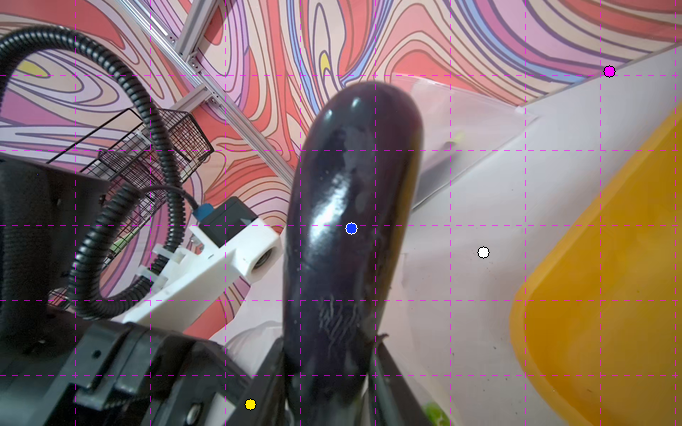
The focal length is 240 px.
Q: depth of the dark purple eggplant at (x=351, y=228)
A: 6.3 centimeters
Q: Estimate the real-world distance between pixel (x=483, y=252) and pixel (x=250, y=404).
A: 29.0 centimeters
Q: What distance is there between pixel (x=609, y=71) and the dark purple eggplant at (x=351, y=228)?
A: 50.9 centimeters
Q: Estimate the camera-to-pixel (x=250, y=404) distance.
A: 6.3 centimeters
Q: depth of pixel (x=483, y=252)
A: 27.4 centimeters
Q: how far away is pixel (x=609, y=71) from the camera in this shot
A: 33.4 centimeters
